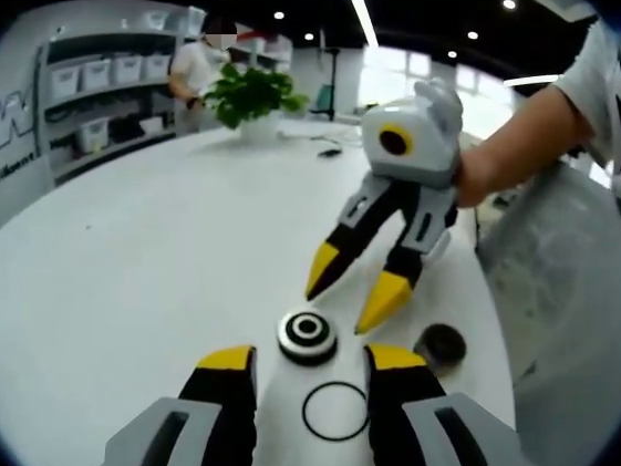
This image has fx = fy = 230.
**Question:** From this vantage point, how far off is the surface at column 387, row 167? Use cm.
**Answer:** 18.5

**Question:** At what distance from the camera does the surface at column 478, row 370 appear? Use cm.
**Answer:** 13.2

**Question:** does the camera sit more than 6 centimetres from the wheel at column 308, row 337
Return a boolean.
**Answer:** True

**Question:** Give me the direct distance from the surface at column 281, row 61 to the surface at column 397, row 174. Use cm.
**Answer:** 461.7

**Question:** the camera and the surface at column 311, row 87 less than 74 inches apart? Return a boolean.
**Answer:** False

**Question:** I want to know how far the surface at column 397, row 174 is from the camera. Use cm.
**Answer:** 18.7

